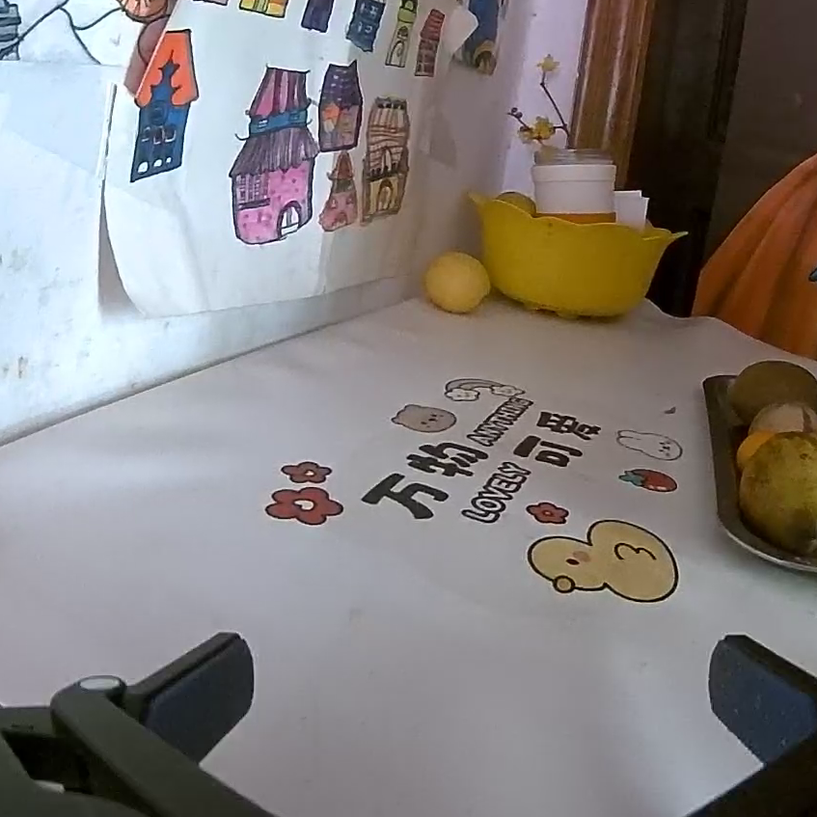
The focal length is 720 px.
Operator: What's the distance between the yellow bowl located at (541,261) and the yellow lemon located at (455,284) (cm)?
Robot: 8.6 centimetres
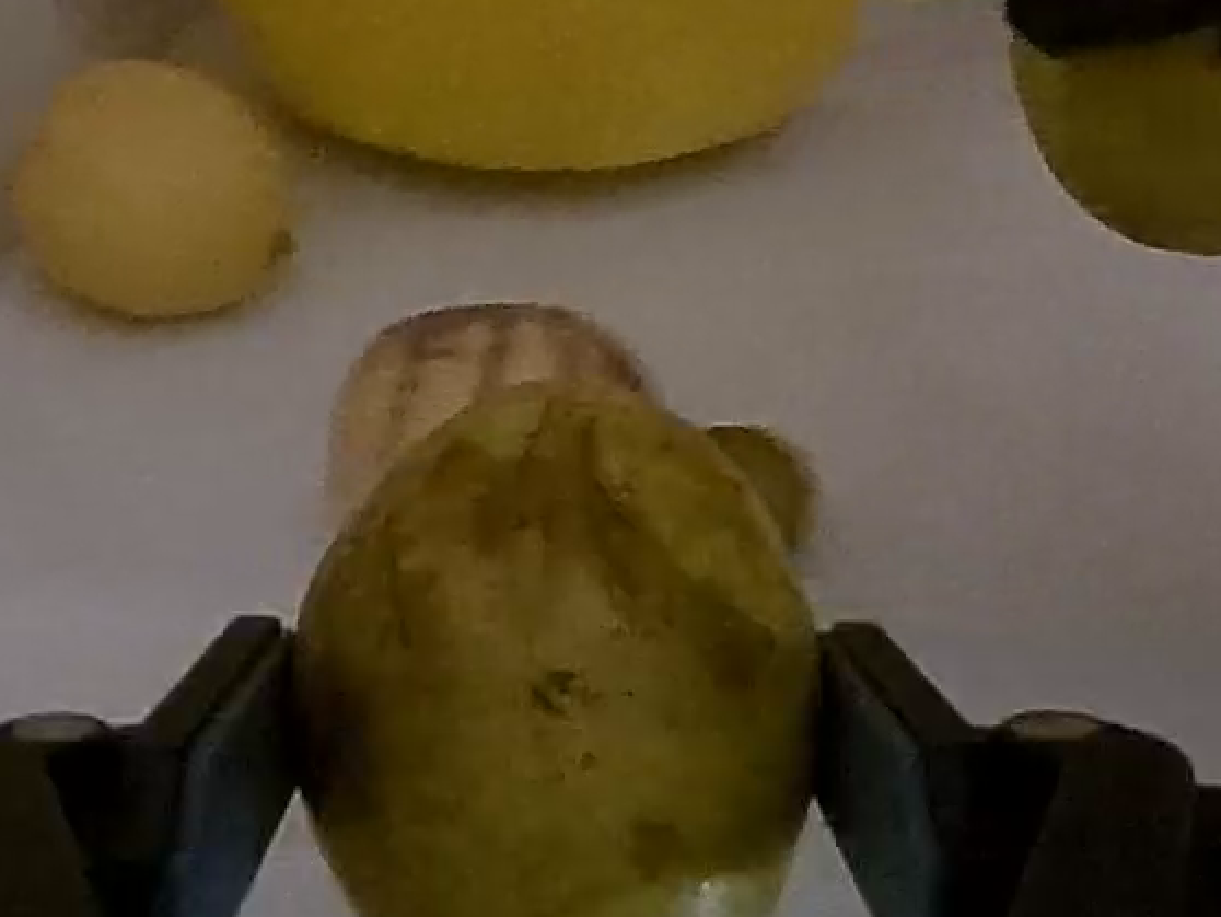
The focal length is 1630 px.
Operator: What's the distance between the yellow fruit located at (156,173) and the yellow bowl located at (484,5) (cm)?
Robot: 8.0 centimetres
